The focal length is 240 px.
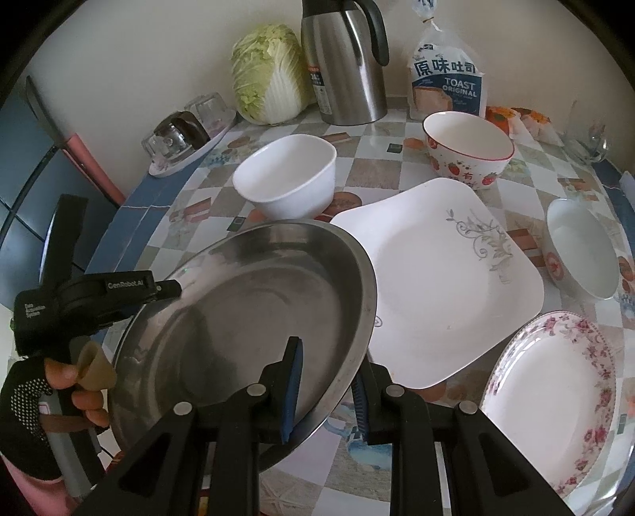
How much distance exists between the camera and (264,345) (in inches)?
6.75

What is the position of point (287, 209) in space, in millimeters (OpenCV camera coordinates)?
(-34, -68, 230)

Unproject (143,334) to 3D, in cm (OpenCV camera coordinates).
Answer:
(-17.3, 5.4, 18.7)

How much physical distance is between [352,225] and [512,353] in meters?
0.181

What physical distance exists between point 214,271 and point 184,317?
0.181 ft

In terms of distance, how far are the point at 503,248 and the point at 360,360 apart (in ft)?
0.608

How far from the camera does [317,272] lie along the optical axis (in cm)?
17.9

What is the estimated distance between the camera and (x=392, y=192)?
263 mm

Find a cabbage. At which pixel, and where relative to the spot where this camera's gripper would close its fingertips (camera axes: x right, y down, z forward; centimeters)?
[270,75], offset (-8.8, -37.9, 16.6)

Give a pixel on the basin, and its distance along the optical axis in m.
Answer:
(258, 317), 0.187 m

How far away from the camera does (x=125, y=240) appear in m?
0.376

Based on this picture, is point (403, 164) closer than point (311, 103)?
Yes

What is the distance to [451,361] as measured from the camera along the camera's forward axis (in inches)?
5.94

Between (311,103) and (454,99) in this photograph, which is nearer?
(454,99)

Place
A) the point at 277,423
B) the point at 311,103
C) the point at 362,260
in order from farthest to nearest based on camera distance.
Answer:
the point at 311,103 → the point at 362,260 → the point at 277,423

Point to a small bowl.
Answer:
(579, 246)

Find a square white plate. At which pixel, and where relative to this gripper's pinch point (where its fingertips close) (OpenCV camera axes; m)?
[436, 278], offset (0.101, -0.038, 0.071)

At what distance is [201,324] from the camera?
0.202 m

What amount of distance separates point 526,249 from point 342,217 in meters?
0.204

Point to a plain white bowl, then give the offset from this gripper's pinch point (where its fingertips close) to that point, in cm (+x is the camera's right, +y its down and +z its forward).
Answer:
[286, 176], offset (-4.8, -17.3, 17.2)

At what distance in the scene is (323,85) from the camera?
0.995ft

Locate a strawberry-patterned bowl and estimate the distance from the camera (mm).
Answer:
[468,151], 247 mm

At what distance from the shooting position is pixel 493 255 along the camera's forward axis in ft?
0.615
